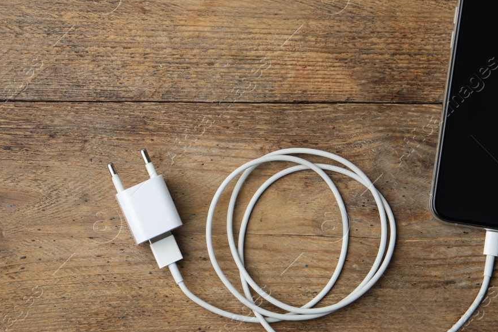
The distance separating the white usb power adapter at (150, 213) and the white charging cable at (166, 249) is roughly 2.4 cm.
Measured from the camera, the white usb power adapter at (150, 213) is 34.7 cm away.
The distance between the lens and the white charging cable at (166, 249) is 35.5 cm.
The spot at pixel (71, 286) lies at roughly 36.3 cm from the camera.
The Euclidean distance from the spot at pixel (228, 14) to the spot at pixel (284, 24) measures 3.1 cm.
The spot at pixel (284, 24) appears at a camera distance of 36.9 cm.
